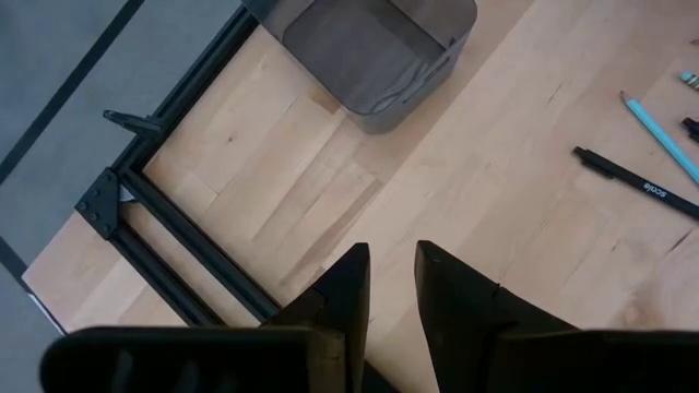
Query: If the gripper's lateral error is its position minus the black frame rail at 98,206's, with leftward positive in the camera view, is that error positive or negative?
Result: negative
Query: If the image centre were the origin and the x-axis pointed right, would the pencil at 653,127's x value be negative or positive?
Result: positive
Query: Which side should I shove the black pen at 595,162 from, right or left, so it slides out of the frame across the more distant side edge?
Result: right
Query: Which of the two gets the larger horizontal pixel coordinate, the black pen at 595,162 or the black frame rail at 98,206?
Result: the black pen
